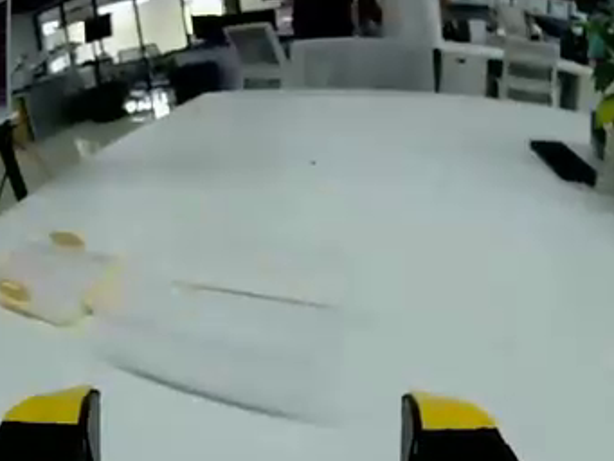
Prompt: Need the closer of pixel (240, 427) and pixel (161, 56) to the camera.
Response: Pixel (240, 427)

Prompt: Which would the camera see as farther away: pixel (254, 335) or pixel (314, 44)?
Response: Pixel (314, 44)

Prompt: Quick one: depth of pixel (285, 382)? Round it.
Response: 10 in

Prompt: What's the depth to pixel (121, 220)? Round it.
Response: 18 in

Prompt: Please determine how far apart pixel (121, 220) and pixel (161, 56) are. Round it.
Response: 196 in

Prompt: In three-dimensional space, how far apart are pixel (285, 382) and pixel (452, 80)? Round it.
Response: 114 in

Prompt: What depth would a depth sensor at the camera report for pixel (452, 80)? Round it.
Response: 103 in

